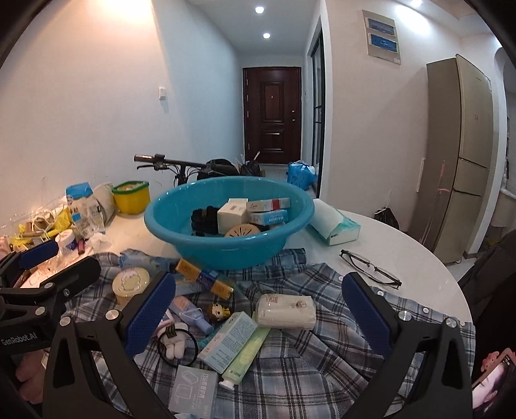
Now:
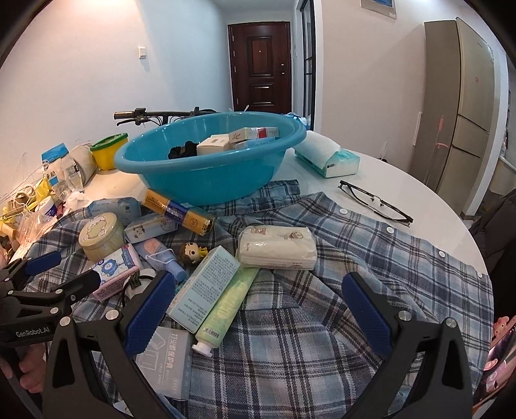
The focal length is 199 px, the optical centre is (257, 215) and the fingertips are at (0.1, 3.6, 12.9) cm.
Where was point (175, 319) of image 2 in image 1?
[208, 363]
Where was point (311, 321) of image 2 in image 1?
[309, 367]
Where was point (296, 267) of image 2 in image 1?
[300, 328]
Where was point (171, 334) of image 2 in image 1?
[203, 373]
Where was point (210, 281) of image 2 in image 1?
[235, 337]
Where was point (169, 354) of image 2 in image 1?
[201, 388]
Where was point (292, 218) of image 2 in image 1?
[299, 285]
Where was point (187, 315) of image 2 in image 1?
[218, 361]
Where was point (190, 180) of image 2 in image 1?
[215, 253]
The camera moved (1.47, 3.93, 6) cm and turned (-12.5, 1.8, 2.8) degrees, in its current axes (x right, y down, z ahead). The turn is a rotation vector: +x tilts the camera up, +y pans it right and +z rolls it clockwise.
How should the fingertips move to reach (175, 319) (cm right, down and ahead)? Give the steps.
In image 1: (208, 363)
Lens distortion: too large to triangulate
Depth ≈ 13.2 cm
Right of the camera ≈ -6.5 cm
Down from the camera ≈ 8.2 cm
Offset = (right, down, depth) − fingertips = (-6.5, 8.2, 13.2) − (0.1, 3.6, 12.9) = (-6.6, 4.6, 0.3) cm
Between the fingers? no
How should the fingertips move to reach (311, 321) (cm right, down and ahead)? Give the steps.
In image 1: (309, 367)
Lens distortion: too large to triangulate
Depth ≈ 14.6 cm
Right of the camera ≈ 4.6 cm
Down from the camera ≈ 8.9 cm
Offset = (right, down, depth) − fingertips = (4.6, 8.9, 14.6) − (0.1, 3.6, 12.9) = (4.5, 5.3, 1.7) cm
Between the fingers? no
